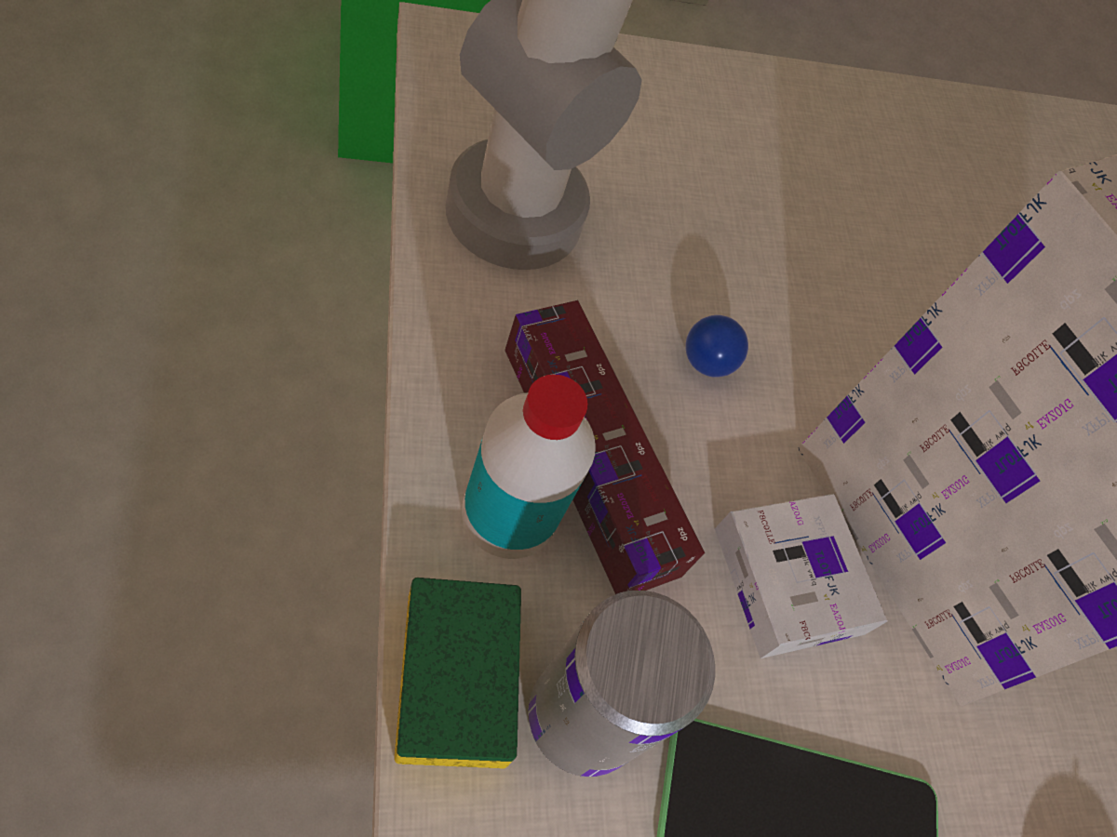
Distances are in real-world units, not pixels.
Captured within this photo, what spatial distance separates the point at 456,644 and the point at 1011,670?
0.31m

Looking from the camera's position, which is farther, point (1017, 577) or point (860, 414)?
point (860, 414)

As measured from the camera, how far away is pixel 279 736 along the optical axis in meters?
1.20

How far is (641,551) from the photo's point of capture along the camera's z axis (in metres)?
0.54

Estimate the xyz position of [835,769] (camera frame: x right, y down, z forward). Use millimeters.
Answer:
(157, 199, 535)

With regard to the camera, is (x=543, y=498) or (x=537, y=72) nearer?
(x=543, y=498)

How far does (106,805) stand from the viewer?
1122mm

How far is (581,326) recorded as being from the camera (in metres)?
0.60

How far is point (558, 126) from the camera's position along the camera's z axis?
0.55 m

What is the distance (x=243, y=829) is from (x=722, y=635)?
83.2 centimetres

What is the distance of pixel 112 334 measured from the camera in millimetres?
1422

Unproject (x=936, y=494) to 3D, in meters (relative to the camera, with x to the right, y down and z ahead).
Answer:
(0.218, 0.044, 0.543)

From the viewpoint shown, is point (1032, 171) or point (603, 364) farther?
point (1032, 171)

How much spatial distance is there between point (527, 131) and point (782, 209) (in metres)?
0.28

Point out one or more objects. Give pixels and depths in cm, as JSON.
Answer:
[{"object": "box", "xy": [799, 575], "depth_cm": 56.7}]

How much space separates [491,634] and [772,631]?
0.543 ft

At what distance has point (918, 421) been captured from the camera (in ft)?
1.77

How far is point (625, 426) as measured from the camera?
1.886 ft
